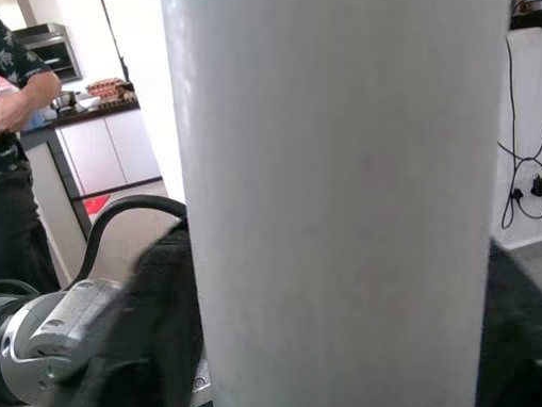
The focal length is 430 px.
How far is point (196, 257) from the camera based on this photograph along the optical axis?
6.3 centimetres

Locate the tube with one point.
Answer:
[340,178]

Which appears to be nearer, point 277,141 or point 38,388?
point 277,141

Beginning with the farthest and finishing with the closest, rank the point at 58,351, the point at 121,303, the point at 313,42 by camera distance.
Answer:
the point at 58,351
the point at 121,303
the point at 313,42

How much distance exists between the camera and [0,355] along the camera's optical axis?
0.237 meters

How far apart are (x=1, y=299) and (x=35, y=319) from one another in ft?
0.125

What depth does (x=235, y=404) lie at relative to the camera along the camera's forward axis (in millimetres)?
64

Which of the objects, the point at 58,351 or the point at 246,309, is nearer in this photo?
the point at 246,309

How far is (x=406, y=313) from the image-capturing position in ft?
0.177

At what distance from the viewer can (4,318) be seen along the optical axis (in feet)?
0.813

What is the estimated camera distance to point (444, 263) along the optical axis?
0.054m

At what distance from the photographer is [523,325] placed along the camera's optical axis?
2.43 inches

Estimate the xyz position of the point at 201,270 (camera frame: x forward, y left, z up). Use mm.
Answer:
(62, 10, -9)

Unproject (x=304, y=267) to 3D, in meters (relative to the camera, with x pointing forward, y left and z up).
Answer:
(0.053, -0.004, -0.008)

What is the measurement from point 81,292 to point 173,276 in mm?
218

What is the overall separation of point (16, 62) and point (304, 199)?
1.276 meters

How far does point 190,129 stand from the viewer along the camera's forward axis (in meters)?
0.057
